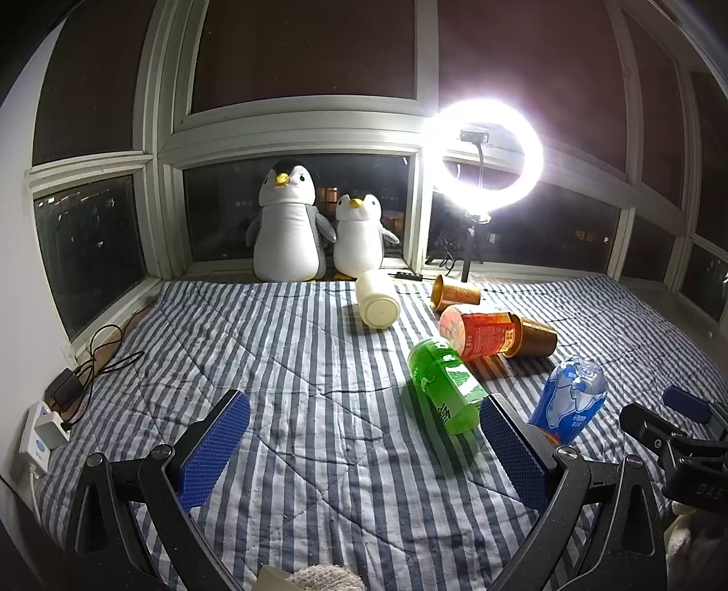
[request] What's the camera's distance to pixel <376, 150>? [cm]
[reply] 62.4 cm
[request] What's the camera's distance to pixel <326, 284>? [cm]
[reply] 62.7 cm
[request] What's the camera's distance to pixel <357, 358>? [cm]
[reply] 41.7 cm
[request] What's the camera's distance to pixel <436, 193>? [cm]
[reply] 69.4 cm
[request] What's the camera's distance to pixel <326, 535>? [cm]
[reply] 18.6 cm
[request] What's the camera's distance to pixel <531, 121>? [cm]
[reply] 57.9 cm
